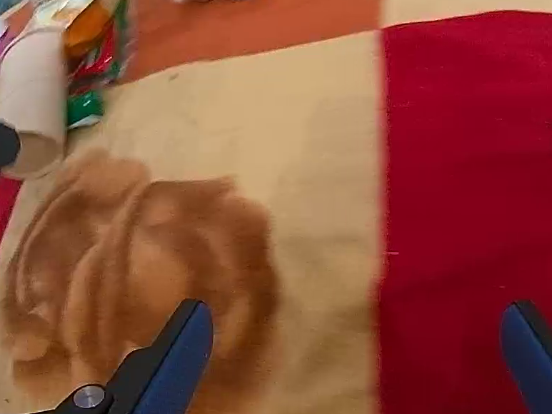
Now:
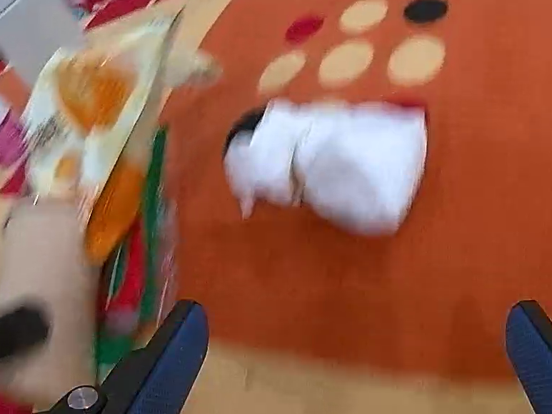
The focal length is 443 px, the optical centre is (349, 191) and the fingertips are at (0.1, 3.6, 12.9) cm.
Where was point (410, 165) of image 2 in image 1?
out of view
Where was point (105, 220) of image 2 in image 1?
[82, 30]
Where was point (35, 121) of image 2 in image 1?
out of view
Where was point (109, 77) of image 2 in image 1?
out of view
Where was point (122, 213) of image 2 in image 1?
[95, 28]
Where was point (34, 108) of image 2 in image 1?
out of view
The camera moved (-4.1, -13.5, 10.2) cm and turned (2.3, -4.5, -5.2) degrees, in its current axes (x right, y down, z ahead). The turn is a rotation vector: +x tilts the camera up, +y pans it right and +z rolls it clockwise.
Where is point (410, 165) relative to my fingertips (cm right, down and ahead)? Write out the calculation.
Match in image 1: out of view, so can't triangulate
Depth ≈ 16.0 cm
Right of the camera = (x - centre x) × depth / focal length = (410 - 349) × 16.0 / 443 = 2.2 cm
Down from the camera = (y - centre y) × depth / focal length = (165 - 191) × 16.0 / 443 = -0.9 cm
Offset = (right, down, depth) - fingertips = (2.2, -0.9, 16.0) - (0.1, 3.6, 12.9) = (2.1, -4.5, 3.1) cm
Would closing now pinch that exact spot? no
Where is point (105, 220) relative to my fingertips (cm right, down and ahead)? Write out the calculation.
Match in image 1: (82, 30)
Lens distortion: too large to triangulate
Depth ≈ 15.5 cm
Right of the camera ≈ -9.6 cm
Down from the camera ≈ 1.1 cm
Offset = (right, down, depth) - fingertips = (-9.6, 1.1, 15.5) - (0.1, 3.6, 12.9) = (-9.7, -2.5, 2.6) cm
Would closing now pinch that exact spot? no
